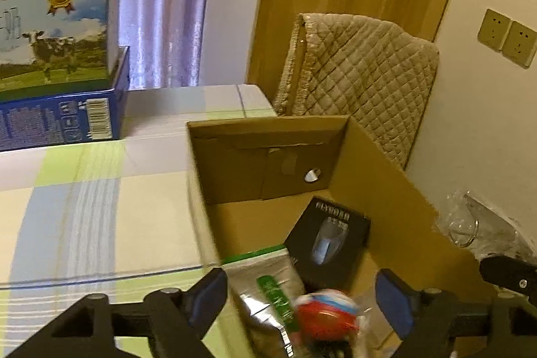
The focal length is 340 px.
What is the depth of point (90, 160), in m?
0.46
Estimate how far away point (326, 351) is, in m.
0.29
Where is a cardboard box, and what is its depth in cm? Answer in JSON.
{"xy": [38, 32], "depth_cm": 33.6}
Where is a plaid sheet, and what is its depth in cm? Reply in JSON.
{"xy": [45, 227], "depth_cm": 35.0}
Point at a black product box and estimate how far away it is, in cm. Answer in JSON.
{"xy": [326, 244], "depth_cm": 37.6}
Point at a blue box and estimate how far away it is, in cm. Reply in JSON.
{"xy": [88, 116], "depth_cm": 45.7}
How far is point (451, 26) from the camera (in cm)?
77.5
